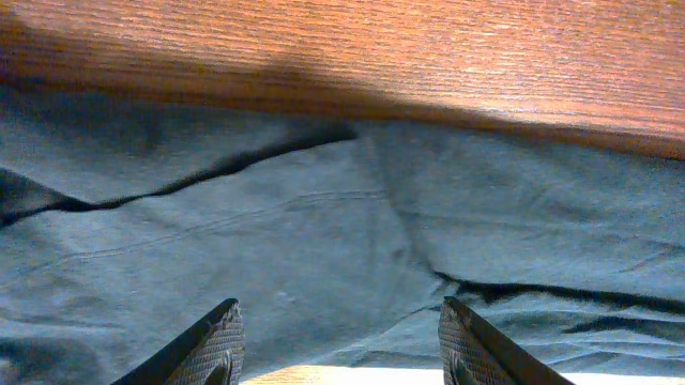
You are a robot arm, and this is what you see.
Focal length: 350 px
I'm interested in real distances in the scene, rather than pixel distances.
**What distance separates the spot at (x=48, y=179) from the spot at (x=629, y=242)? Tell me briefly.**
Just about 12.2 inches.

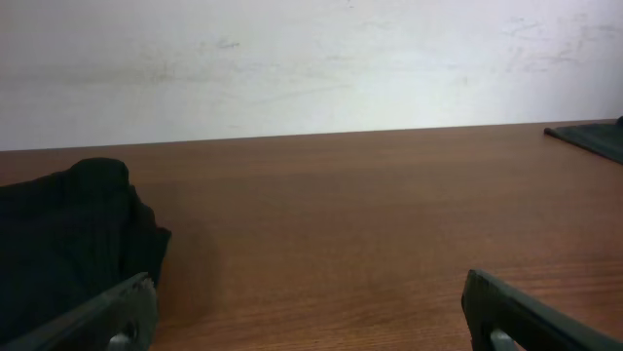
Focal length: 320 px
**What distance separates the spot at (x=366, y=229) from the spot at (x=506, y=240)? Tell me briefly.**
Just about 6.4 inches.

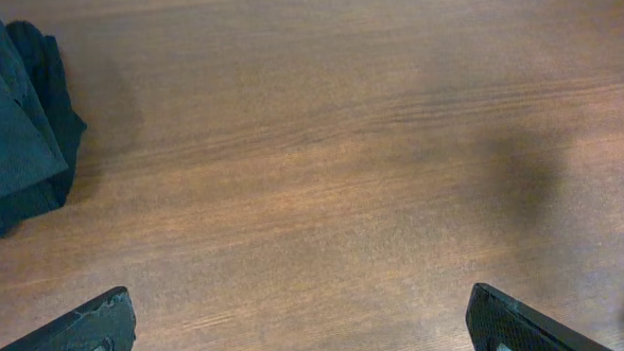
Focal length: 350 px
**What distance separates the spot at (x=385, y=11) from the spot at (x=362, y=140)? Tell me briefly.**
Just about 9.4 inches.

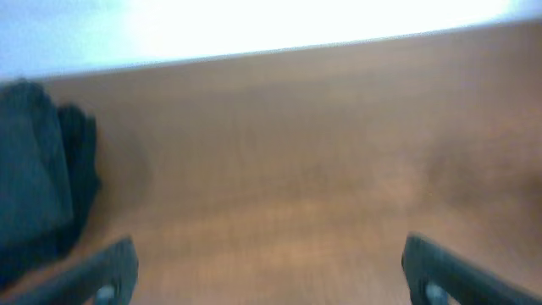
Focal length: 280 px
**What distance separates the spot at (x=406, y=26) from the spot at (x=399, y=261)? Tell me briefly.**
Just about 23.9 inches.

